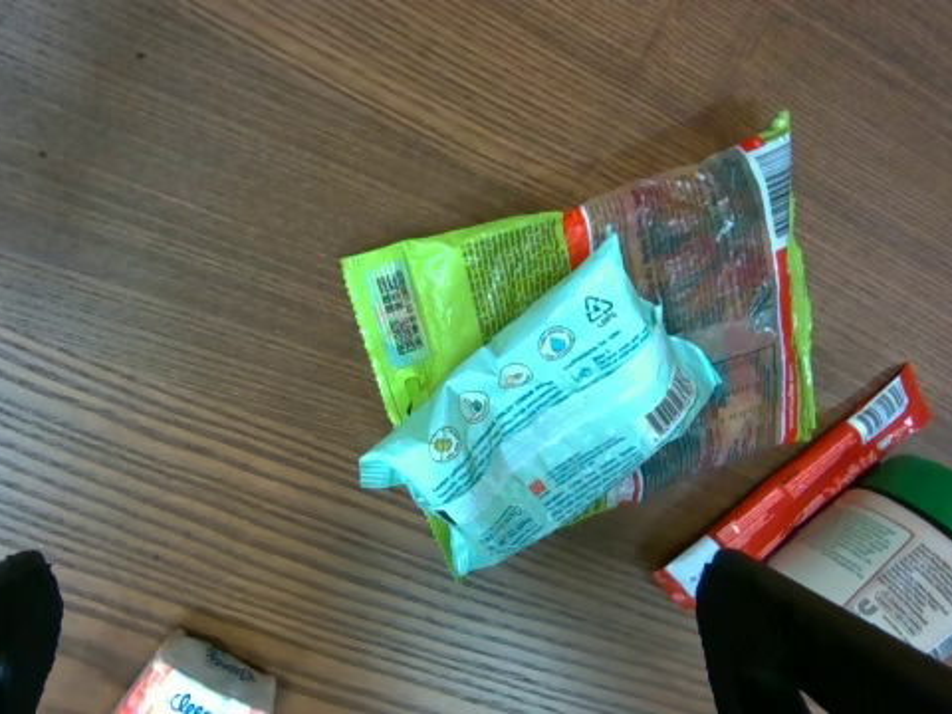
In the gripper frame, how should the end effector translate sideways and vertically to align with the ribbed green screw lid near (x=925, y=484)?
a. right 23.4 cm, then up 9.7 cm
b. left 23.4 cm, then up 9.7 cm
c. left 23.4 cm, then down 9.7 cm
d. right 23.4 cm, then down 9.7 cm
d. right 23.4 cm, then down 9.7 cm

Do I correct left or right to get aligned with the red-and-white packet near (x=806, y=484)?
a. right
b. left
a. right

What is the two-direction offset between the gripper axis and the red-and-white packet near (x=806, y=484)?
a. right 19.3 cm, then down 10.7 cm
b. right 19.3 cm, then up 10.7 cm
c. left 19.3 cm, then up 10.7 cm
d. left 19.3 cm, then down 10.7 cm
a. right 19.3 cm, then down 10.7 cm

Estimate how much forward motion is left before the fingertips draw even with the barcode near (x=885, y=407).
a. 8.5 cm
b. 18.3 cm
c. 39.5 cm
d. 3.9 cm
b. 18.3 cm

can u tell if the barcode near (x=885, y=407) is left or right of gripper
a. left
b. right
b. right

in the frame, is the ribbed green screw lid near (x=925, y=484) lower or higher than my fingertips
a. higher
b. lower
a. higher

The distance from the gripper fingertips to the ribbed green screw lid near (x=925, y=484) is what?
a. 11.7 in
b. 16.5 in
a. 11.7 in

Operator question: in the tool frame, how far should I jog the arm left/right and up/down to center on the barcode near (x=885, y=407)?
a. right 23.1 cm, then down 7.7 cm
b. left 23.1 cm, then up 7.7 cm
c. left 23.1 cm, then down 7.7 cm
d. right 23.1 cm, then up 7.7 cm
a. right 23.1 cm, then down 7.7 cm

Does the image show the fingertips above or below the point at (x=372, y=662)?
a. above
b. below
a. above

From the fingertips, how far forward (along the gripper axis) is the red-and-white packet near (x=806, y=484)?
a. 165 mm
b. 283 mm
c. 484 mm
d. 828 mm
a. 165 mm

